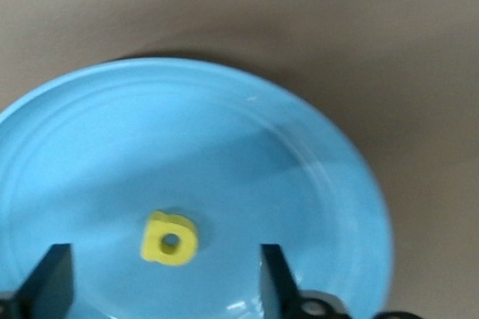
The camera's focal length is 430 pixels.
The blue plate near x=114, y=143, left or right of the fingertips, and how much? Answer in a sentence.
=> It comes to 25 millimeters left.
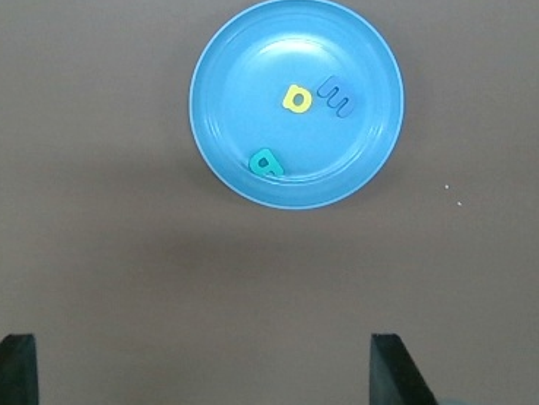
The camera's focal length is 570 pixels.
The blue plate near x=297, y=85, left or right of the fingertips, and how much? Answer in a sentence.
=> It comes to 63 millimeters right.
